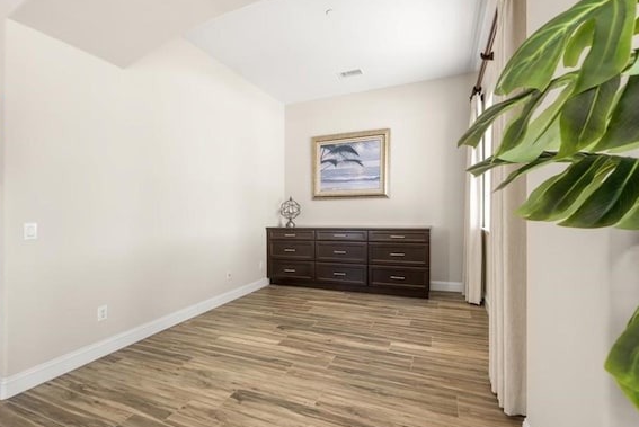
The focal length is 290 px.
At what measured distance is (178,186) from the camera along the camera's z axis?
286cm

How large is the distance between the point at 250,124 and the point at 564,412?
12.8 feet

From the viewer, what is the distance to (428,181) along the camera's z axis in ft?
12.5

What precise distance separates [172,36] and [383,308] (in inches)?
121

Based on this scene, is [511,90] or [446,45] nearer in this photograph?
[511,90]

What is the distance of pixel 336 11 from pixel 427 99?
186 centimetres

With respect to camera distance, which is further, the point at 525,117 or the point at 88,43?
the point at 88,43

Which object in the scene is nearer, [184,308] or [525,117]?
[525,117]

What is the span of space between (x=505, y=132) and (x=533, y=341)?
1227 mm

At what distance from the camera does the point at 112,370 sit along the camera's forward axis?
2033mm

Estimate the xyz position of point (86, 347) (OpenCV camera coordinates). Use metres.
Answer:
(-1.67, 0.96, 2.15)

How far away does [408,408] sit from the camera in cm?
153

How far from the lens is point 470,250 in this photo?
3.15 metres

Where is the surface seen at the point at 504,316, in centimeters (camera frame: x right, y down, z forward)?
(98, 54, 148)

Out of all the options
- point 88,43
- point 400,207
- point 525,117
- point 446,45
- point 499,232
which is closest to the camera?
point 525,117

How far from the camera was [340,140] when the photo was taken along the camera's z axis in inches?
168

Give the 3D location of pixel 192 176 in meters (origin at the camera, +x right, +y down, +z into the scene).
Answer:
(-1.28, -0.38, 3.00)

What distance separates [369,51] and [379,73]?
21.6 inches

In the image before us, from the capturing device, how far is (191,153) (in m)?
2.99

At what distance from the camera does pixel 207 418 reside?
4.99 feet

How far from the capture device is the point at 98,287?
7.36 feet

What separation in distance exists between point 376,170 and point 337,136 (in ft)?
2.57

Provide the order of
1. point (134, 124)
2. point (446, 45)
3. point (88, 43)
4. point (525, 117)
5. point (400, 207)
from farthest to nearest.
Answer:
1. point (400, 207)
2. point (446, 45)
3. point (134, 124)
4. point (88, 43)
5. point (525, 117)
